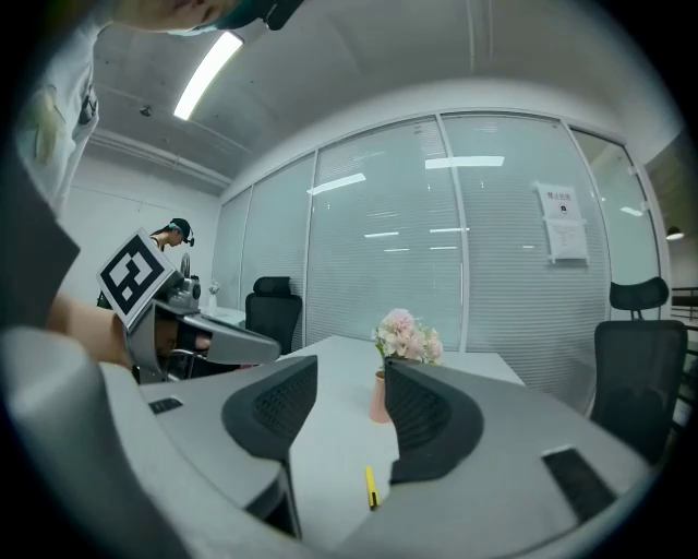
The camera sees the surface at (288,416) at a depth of 7.2 cm.
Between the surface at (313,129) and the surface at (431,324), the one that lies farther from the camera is the surface at (313,129).
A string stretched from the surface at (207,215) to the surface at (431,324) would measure 383.3 cm.
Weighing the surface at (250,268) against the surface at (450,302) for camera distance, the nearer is the surface at (450,302).
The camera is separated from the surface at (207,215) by 247.2 cm.
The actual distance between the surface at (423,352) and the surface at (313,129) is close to 230.5 cm.
